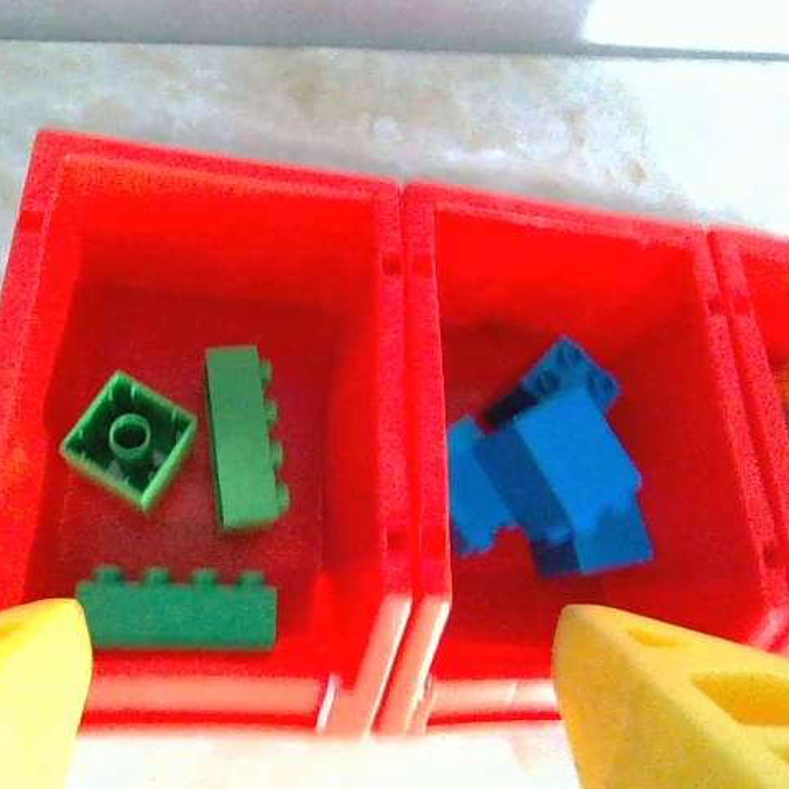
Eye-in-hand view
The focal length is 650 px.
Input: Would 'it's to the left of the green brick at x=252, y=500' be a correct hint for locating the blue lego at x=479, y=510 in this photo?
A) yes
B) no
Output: B
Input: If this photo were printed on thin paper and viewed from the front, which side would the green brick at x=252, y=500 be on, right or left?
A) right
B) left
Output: B
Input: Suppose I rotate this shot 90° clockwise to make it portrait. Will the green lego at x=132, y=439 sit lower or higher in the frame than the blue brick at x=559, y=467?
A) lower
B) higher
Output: B
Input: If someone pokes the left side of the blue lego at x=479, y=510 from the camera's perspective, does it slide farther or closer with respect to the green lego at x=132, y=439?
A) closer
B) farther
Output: B
